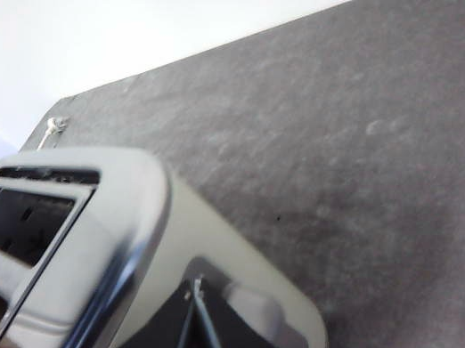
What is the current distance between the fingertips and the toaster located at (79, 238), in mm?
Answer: 68 mm
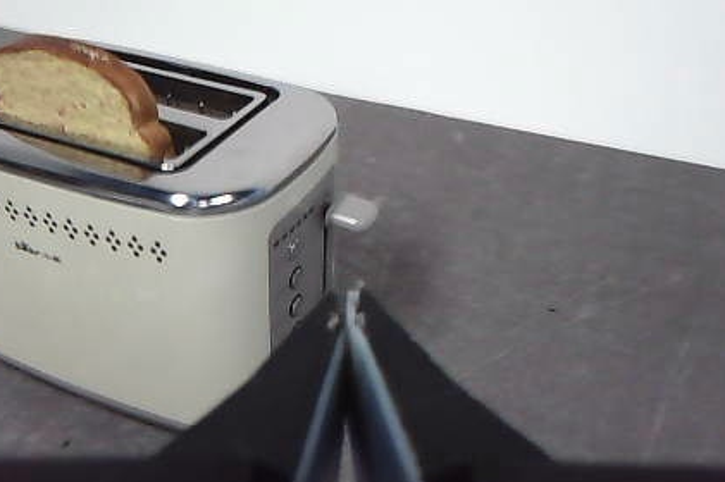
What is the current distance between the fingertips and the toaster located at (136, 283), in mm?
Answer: 309 mm
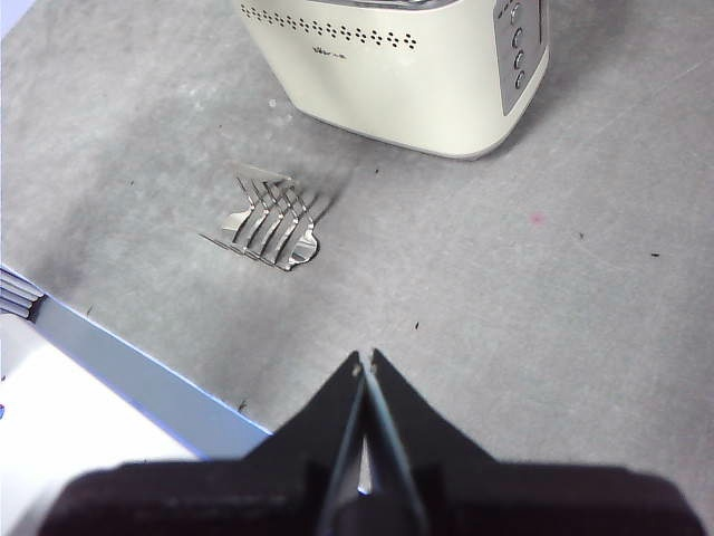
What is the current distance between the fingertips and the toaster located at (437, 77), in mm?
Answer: 298 mm
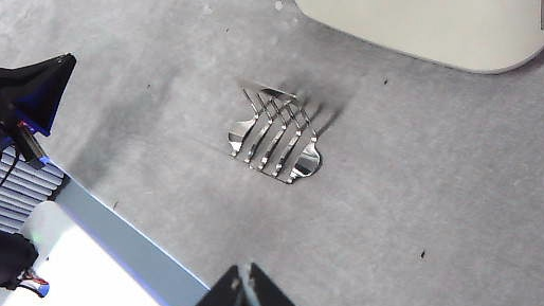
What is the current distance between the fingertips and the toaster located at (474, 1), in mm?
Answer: 284 mm
